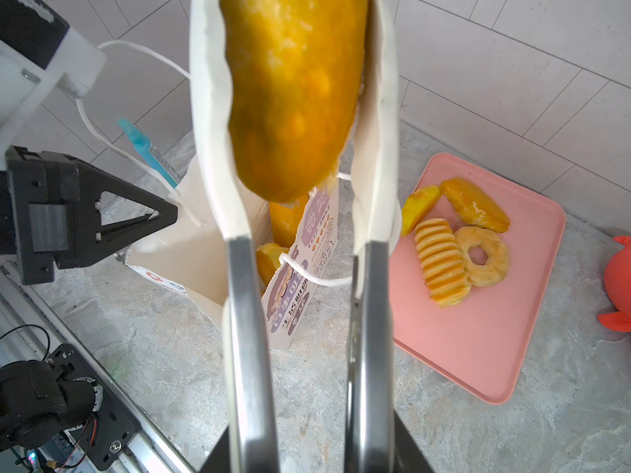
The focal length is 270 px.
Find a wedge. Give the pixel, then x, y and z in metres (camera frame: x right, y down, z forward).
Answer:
(418,209), at (0.179, -0.041, 0.466)

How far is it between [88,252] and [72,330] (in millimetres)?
407

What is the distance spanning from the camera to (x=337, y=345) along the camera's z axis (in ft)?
1.434

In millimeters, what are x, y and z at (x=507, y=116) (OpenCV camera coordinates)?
(348, -201, 498)

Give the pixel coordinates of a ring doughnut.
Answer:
(497, 266)

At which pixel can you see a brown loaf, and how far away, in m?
[474,202], 0.465 m

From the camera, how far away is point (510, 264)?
1.566ft

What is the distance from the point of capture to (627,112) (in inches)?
15.57

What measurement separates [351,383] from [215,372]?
444 millimetres

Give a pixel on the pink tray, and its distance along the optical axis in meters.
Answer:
[483, 348], 0.425 meters

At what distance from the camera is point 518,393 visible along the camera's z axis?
402mm

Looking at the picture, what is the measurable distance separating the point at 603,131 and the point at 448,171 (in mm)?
217

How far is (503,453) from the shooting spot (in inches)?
14.66

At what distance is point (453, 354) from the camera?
42.3cm

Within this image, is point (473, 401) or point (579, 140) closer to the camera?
point (473, 401)

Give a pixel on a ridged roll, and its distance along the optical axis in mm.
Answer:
(441,262), 434 mm

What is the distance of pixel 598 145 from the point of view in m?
0.441

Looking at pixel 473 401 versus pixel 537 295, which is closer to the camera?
pixel 473 401

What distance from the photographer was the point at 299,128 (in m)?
0.083

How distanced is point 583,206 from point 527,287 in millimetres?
205

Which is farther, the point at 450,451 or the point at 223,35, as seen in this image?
the point at 450,451

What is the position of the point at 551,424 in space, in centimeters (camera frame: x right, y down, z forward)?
(35.9, 26.6, 38.6)
